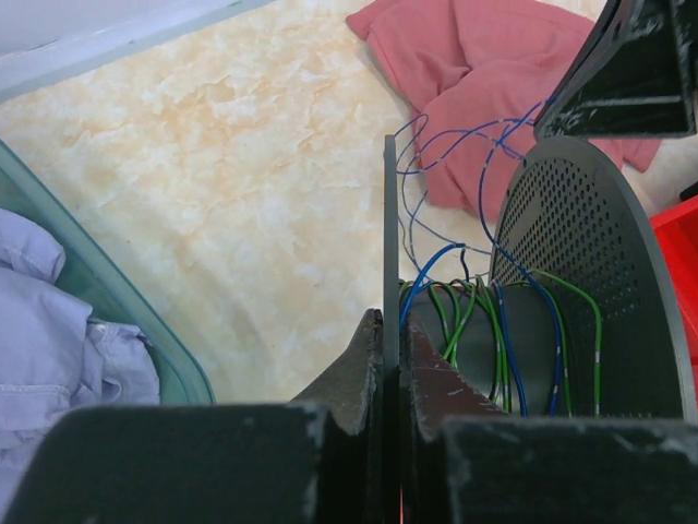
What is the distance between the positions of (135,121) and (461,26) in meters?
0.34

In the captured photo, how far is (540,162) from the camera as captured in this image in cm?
18.2

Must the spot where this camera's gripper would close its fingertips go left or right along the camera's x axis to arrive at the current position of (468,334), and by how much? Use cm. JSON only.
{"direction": "right", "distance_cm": 2.8}

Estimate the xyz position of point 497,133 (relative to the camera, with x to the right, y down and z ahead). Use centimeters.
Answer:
(13.1, -11.3, 40.3)

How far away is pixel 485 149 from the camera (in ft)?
1.32

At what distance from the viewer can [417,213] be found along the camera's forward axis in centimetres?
44.3

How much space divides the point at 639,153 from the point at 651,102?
11.41 inches

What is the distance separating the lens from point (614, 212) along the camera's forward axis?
0.13 m

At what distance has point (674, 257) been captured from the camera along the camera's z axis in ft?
1.40

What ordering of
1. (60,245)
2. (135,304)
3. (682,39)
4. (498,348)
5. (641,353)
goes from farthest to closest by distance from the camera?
(60,245) → (135,304) → (682,39) → (498,348) → (641,353)

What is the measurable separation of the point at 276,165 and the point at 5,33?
280 mm

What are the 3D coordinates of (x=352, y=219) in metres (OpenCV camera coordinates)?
(0.004, -0.039, 0.442)

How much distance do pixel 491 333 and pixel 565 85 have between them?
0.15 m

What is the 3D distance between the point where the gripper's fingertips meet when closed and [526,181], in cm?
9.5

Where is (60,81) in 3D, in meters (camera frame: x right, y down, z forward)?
(-0.281, -0.177, 0.486)

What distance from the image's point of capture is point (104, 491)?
0.104 ft

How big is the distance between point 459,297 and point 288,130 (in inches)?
13.56

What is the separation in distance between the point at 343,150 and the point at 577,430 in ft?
1.47

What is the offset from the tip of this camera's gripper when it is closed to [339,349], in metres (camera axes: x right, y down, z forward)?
(-0.022, 0.056, 0.258)

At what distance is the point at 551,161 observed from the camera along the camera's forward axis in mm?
171

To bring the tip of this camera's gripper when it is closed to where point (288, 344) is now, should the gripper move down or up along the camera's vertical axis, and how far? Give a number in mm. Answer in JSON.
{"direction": "down", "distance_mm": 51}

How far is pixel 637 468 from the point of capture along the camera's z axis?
29mm

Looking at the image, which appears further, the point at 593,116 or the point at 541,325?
the point at 593,116

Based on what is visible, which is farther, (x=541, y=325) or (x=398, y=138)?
(x=398, y=138)

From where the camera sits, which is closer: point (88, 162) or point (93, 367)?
point (93, 367)

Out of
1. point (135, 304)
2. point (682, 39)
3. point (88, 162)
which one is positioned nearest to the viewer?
point (682, 39)

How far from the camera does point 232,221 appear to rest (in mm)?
441
